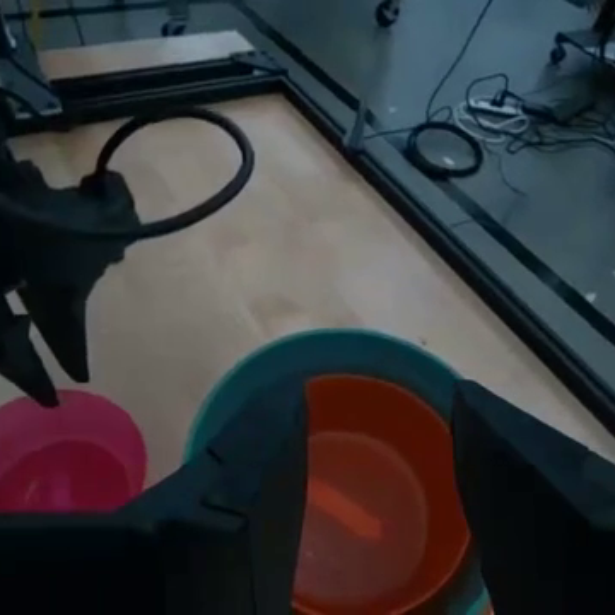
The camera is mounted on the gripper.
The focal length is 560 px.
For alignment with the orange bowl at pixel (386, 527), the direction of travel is right.
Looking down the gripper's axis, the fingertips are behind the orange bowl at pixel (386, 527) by 0.13 m.
